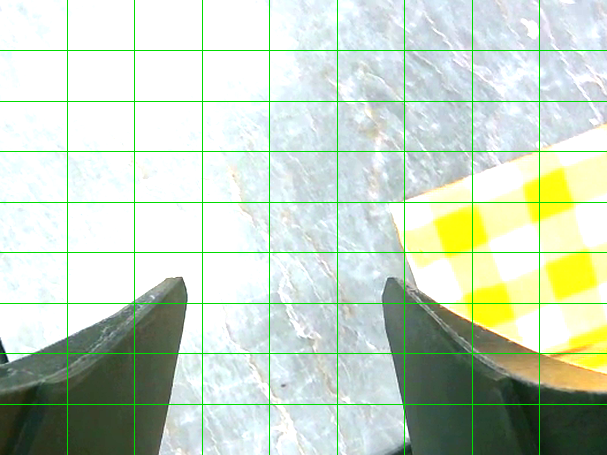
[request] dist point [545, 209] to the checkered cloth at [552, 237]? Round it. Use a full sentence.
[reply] The real-world distance between point [545, 209] and the checkered cloth at [552, 237] is approximately 2 cm.
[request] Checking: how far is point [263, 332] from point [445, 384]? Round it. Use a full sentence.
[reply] Point [445, 384] lies at a distance from point [263, 332] of about 19 cm.
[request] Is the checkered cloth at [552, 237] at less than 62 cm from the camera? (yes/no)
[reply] yes
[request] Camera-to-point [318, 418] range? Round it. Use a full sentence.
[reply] Looking through the camera, point [318, 418] is about 28 cm away.
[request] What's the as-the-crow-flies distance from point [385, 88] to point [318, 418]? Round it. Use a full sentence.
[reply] Measured point to point, point [385, 88] and point [318, 418] are 20 cm apart.
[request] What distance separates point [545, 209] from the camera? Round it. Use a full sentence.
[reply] Relative to the camera, point [545, 209] sits at a depth of 26 cm.
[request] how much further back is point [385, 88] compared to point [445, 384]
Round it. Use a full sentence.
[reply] How much farther point [385, 88] is than point [445, 384] from the camera: 16 cm.
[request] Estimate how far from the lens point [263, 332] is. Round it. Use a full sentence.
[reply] The depth of point [263, 332] is 27 cm.
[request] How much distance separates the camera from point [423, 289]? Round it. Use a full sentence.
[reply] From the lens, point [423, 289] is about 26 cm away.
